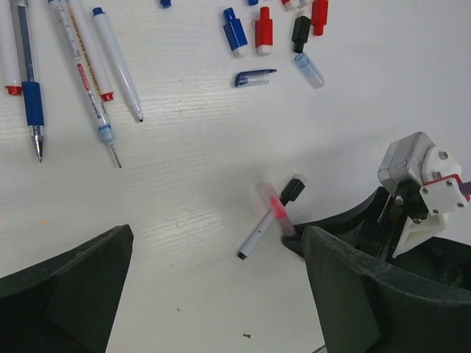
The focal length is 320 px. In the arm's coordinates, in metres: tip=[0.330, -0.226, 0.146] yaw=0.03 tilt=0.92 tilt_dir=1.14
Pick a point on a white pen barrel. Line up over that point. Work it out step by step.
White pen barrel: at (14, 90)
Where the gripper would land: (144, 203)
Offset right in the image: about -0.086 m
Offset up in the image: about 0.083 m
Image right, in the arm's axes = (cos(yaw), sin(yaw)) = (cos(0.03), sin(0.03)) = (1.000, 0.030)
Image up, in the arm's axes = (-sin(yaw), cos(yaw)) = (-0.030, 1.000)
Move = offset right * image right + offset up * image up = -0.086 * (1.000, 0.030) + 0.083 * (-0.030, 1.000) = (-0.088, 0.080) m
Goal = tip + move = (0.330, -0.226) + (-0.088, 0.080) = (0.242, -0.146) m
Length of the move = sqrt((-0.088)^2 + 0.080^2) = 0.119 m
Lined up already (within 0.02 m)? 0.119 >= 0.02, so no
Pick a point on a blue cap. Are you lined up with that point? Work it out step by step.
Blue cap: at (233, 27)
Where the gripper would land: (144, 203)
Offset right in the image: about 0.079 m
Offset up in the image: about 0.152 m
Image right, in the arm's axes = (cos(yaw), sin(yaw)) = (cos(0.03), sin(0.03)) = (1.000, 0.030)
Image up, in the arm's axes = (-sin(yaw), cos(yaw)) = (-0.030, 1.000)
Move = offset right * image right + offset up * image up = 0.079 * (1.000, 0.030) + 0.152 * (-0.030, 1.000) = (0.074, 0.154) m
Goal = tip + move = (0.330, -0.226) + (0.074, 0.154) = (0.404, -0.072) m
Length of the move = sqrt(0.074^2 + 0.154^2) = 0.171 m
Lined up (within 0.02 m)? 0.171 >= 0.02, so no
